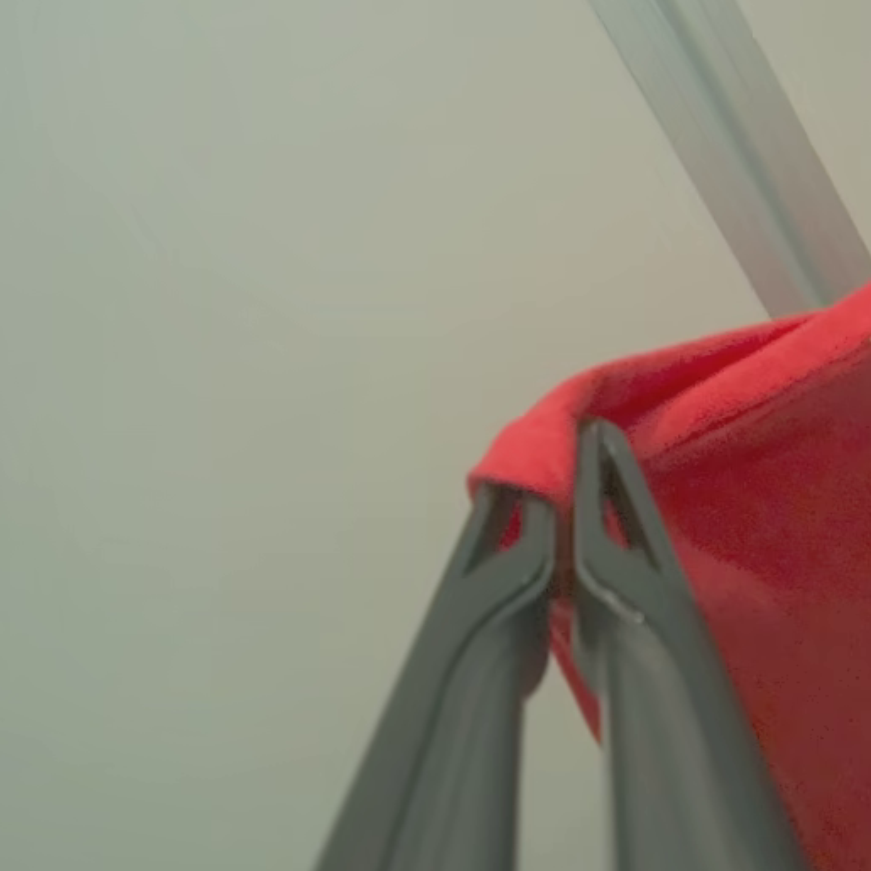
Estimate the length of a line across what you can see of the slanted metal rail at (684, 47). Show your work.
True size ≈ 5.8 cm
Endpoints: (633, 76), (743, 14)
Size in the image = √((743 - 633)² + (76 - 14)²) = 126 px
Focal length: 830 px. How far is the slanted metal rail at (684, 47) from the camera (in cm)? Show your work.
Distance = focal length × true size / size in the image = 830 × 5.8 / 126 = 38.2 cm
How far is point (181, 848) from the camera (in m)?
0.364
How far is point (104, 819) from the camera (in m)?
0.353
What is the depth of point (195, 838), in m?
0.365
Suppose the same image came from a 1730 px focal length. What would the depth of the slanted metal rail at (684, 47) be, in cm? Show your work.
Distance = focal length × true size / size in the image = 1730 × 5.8 / 126 = 79.6 cm
